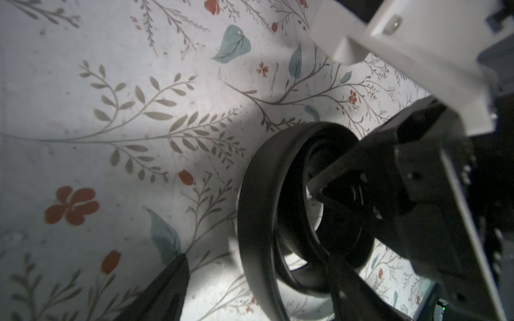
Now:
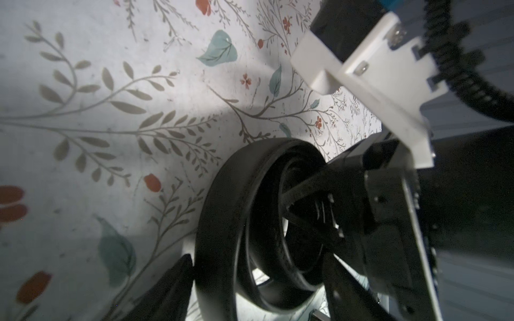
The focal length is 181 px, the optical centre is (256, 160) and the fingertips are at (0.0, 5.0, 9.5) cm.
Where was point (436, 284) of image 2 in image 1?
[497, 271]
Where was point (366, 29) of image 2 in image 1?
out of view
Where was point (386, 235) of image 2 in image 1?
[425, 216]
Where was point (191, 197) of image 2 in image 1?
[221, 188]
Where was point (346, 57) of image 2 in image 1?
[371, 16]
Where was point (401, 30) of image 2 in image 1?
out of view
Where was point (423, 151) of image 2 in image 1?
[477, 113]
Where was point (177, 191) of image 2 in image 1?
[208, 183]
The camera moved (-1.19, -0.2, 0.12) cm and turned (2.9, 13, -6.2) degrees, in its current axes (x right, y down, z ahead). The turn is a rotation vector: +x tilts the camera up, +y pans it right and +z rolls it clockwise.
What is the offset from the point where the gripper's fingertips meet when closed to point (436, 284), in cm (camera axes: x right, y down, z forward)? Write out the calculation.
Same point in image 1: (497, 271)
Lens distortion: small
Corrected for the turn = (497, 271) rotated by (-2.9, -13, 6.2) degrees = (403, 277)
Shift in x = 403 − 436 = -33 px
Pixels from centre = 403 − 256 = 147 px
Depth = (focal length × move right − pixels from centre × move ahead) ÷ shift = (181 × (-1.19) − 147 × 0.12) ÷ (-33) = (-215.39 − 17.64) ÷ (-33) = -233.03 ÷ (-33) = 7.1 cm
Right of the camera ≈ 7.1 cm
Down from the camera ≈ 4.6 cm
From the fingertips = (right, down, depth) − fingertips = (7.1, 4.6, 7.1) − (0.0, 5.0, 9.5) = (7.1, -0.4, -2.4) cm
Would the fingertips close on that exact spot? no
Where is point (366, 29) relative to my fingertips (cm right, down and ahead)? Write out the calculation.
Same point in image 1: out of view, so can't triangulate
Depth by eye ≈ 8.7 cm
Right of the camera ≈ 5.3 cm
Down from the camera ≈ -6.0 cm
From the fingertips = (right, down, depth) − fingertips = (5.3, -6.0, 8.7) − (0.0, 5.0, 9.5) = (5.3, -11.0, -0.8) cm
Would the fingertips close on that exact spot? no
